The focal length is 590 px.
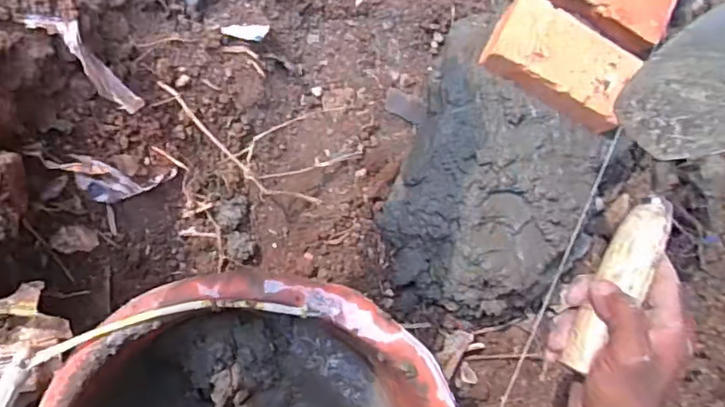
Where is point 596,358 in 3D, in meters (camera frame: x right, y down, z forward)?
(0.153, 0.102, 0.398)

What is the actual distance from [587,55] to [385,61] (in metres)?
0.202

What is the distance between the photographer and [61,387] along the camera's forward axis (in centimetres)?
36.0

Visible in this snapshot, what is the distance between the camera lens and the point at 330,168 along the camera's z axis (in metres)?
0.605

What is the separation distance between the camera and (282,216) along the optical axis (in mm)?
596

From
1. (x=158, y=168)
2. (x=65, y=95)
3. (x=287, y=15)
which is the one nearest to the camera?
(x=65, y=95)

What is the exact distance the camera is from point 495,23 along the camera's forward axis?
61.4 cm

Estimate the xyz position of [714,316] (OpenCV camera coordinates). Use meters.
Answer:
(0.359, 0.115, 0.628)

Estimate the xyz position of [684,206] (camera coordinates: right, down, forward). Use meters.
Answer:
(0.358, 0.003, 0.683)

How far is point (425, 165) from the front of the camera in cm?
58.7

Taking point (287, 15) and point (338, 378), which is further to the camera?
point (287, 15)

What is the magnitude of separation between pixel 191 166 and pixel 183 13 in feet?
0.457

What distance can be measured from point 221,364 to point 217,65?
268mm

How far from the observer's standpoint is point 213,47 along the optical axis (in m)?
0.529

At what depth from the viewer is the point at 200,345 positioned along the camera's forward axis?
0.449 m

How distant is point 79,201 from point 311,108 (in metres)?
0.246

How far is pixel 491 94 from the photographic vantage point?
0.599 m

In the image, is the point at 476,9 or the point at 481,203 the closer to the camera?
the point at 481,203

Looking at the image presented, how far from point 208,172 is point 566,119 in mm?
361

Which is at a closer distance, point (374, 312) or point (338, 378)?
point (374, 312)

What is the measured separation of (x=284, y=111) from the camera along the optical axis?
590 millimetres

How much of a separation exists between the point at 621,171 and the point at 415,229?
0.285 m

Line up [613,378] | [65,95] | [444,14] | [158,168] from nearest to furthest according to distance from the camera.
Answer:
[613,378] < [65,95] < [158,168] < [444,14]
